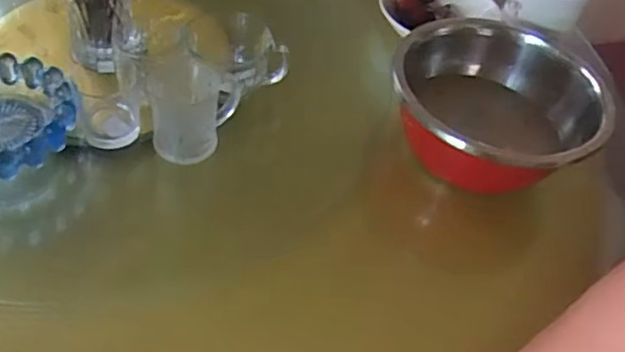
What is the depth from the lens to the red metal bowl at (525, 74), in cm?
74.0
